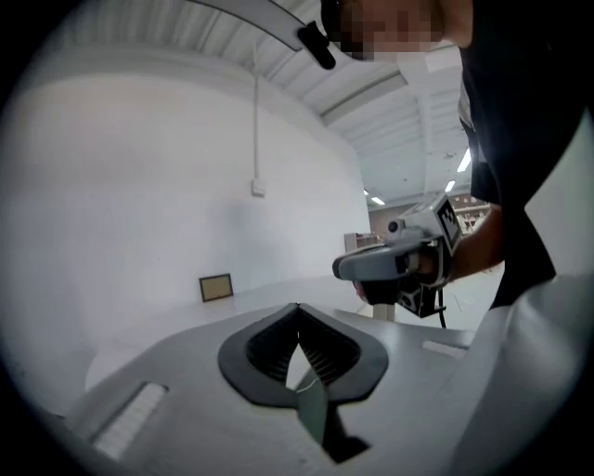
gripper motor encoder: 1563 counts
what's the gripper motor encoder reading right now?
1563 counts
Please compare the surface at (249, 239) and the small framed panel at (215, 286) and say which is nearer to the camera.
small framed panel at (215, 286)
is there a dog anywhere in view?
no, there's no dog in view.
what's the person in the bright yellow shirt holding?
the shirt is dark, and they're holding a handheld gripper-like device
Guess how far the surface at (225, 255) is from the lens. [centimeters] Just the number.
68
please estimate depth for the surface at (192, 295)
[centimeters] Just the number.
55
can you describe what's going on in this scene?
it's a fisheye view of a white-walled room with dark gripper fingers at the bottom over a pale surface. a person in dark clothes stands on the right holding a grey and black device. a small framed panel sits near the wall in the background.
